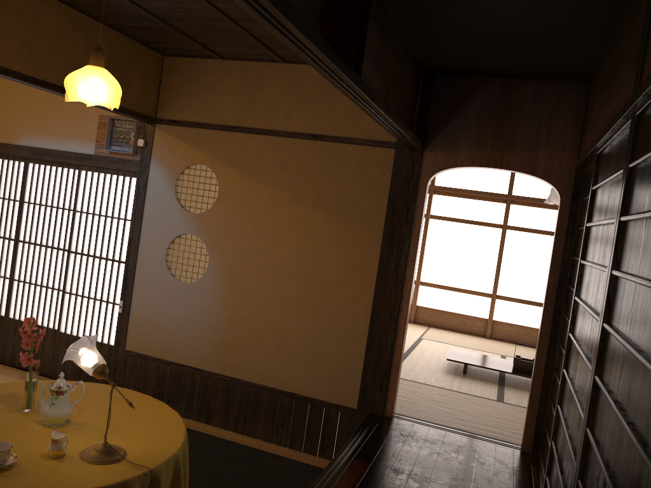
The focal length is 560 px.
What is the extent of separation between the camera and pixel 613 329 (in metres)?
1.86

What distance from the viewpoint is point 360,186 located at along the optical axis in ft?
14.2

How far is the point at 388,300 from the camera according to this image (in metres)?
4.23

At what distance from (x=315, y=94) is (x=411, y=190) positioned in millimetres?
1085

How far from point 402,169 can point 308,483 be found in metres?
2.35

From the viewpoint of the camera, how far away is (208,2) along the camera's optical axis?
3368 millimetres

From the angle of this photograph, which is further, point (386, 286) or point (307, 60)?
point (386, 286)

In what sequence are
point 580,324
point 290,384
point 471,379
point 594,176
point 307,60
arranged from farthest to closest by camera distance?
point 471,379 → point 290,384 → point 594,176 → point 580,324 → point 307,60

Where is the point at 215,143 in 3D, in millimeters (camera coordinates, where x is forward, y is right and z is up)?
(4723, -919, 703)

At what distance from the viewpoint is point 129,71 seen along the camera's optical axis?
451cm

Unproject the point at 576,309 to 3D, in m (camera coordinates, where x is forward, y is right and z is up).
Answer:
(2.94, 1.31, -0.42)

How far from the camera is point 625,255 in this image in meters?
1.90

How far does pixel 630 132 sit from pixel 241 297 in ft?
10.7

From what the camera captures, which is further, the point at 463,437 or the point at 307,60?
the point at 463,437

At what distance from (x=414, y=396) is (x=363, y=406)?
2.38 ft

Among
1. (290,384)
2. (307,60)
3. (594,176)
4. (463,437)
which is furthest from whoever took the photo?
(290,384)

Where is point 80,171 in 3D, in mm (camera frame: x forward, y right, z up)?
(5180, -2253, 519)

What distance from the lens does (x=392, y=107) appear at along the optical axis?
347 cm

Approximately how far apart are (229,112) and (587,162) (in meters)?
2.75

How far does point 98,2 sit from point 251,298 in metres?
2.41

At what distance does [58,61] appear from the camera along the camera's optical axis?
3838 mm

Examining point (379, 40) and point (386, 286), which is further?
point (386, 286)

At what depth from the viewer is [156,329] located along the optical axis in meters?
4.87
